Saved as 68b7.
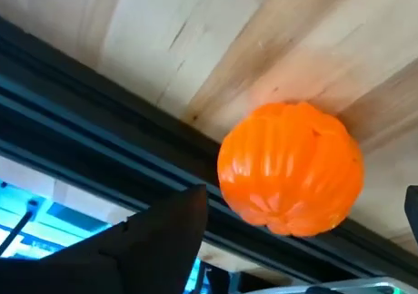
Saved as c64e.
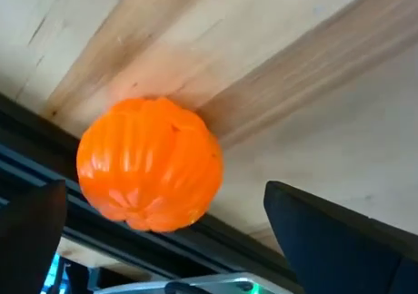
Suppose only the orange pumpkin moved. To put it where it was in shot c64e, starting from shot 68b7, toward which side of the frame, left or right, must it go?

left

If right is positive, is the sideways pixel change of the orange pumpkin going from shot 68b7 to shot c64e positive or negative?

negative

